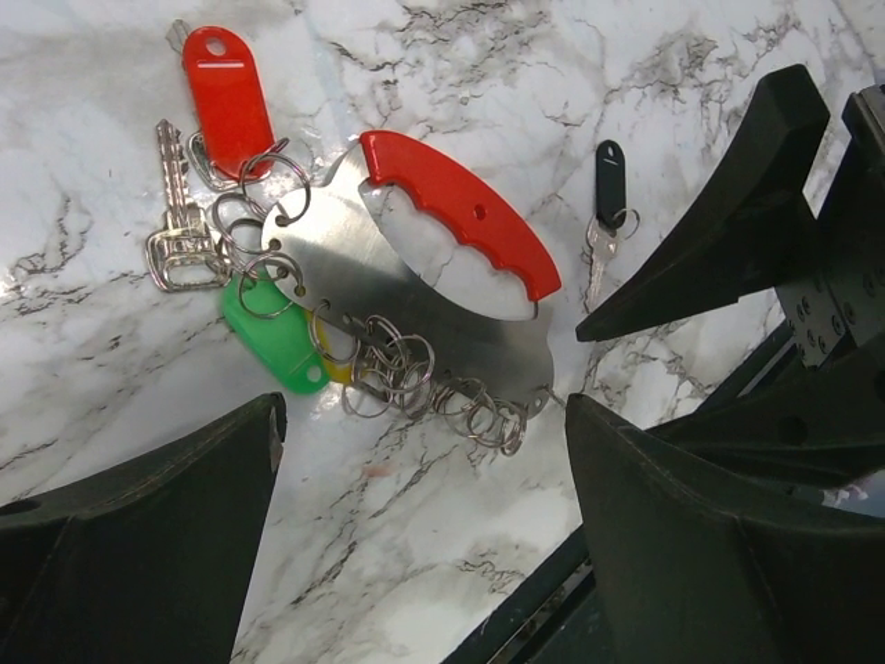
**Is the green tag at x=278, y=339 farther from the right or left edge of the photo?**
Right.

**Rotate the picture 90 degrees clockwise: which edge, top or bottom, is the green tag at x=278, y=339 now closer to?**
Top.

